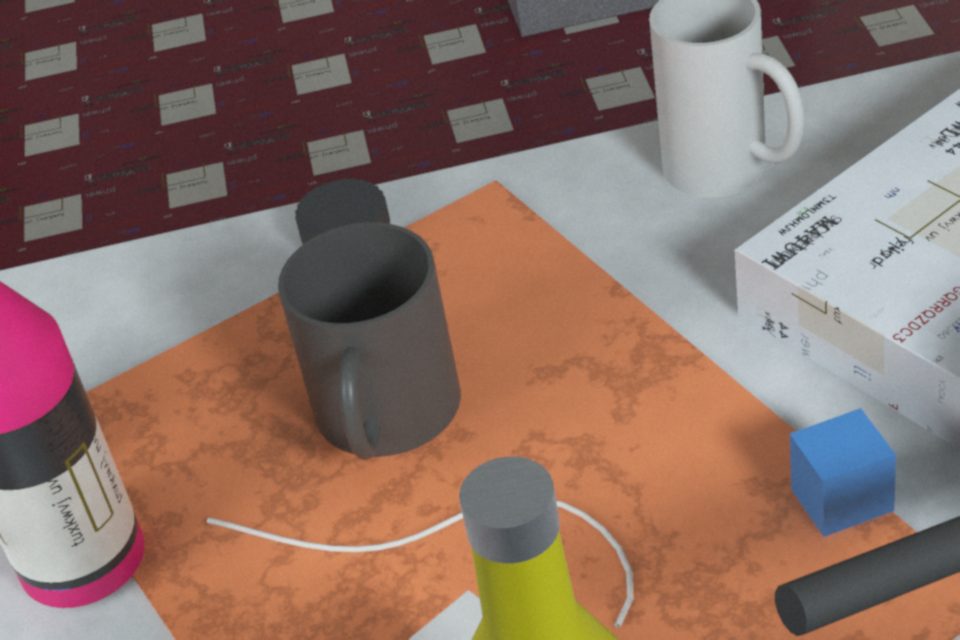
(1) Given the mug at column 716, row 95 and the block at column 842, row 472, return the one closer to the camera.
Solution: the block
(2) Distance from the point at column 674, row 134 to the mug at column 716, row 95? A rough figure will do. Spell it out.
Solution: forty-four millimetres
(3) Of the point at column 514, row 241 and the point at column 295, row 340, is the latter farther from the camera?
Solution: no
